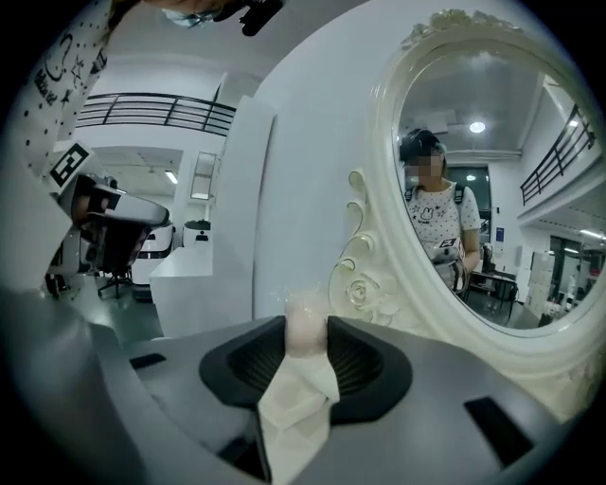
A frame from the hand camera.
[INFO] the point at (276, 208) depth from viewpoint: 65.9 cm
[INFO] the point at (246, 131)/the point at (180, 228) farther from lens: the point at (180, 228)
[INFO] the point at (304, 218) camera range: 47.9 cm
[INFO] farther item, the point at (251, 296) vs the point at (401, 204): the point at (251, 296)
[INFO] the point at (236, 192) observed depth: 75.3 cm
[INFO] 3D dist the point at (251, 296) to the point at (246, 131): 106.5 cm
